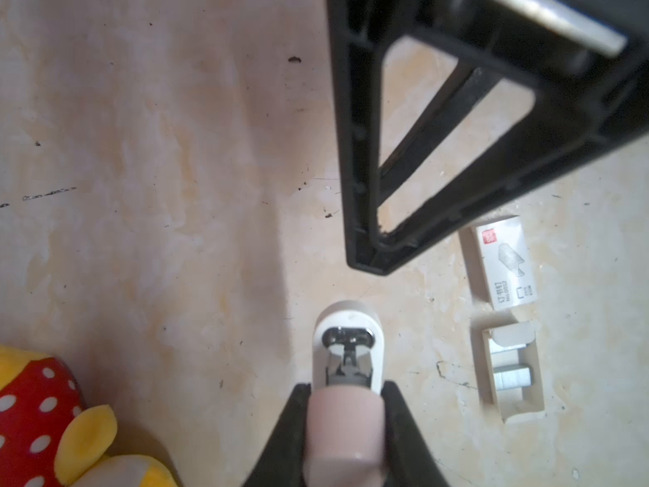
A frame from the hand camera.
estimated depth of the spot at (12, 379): 7.2 inches
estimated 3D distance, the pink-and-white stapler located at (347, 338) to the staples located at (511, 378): 6.4 inches
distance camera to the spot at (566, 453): 7.8 inches
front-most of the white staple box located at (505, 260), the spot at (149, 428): the white staple box located at (505, 260)
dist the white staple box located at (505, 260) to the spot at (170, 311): 9.5 inches
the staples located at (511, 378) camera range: 7.4 inches
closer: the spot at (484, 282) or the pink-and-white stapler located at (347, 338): the pink-and-white stapler located at (347, 338)
